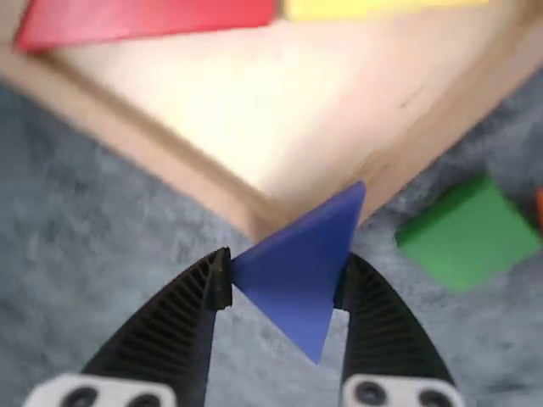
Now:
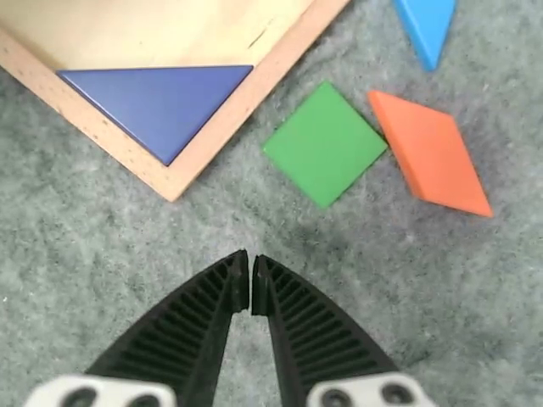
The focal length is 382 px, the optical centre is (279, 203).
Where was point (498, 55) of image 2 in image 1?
out of view
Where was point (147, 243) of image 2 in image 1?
hidden
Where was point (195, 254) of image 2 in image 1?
hidden
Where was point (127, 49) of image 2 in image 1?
[257, 154]
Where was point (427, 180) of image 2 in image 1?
out of view
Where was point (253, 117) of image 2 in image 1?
[389, 205]
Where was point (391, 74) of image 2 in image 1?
out of view
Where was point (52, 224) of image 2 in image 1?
hidden
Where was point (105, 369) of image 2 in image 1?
on the gripper
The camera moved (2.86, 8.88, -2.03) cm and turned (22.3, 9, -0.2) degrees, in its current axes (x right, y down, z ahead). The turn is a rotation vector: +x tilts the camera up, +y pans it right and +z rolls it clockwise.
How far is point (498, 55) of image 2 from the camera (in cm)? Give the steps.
Same point in image 1: out of view, so can't triangulate
Depth ≈ 16.2 cm
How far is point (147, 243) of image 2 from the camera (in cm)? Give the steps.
Same point in image 1: hidden, so can't triangulate
Depth ≈ 15.4 cm
